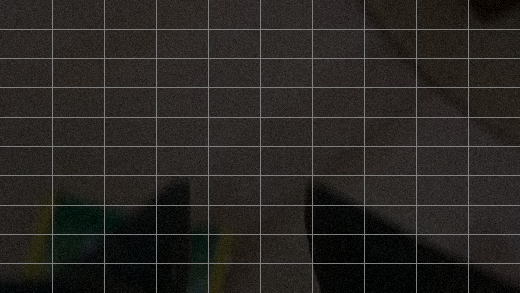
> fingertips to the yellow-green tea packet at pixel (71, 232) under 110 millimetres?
yep
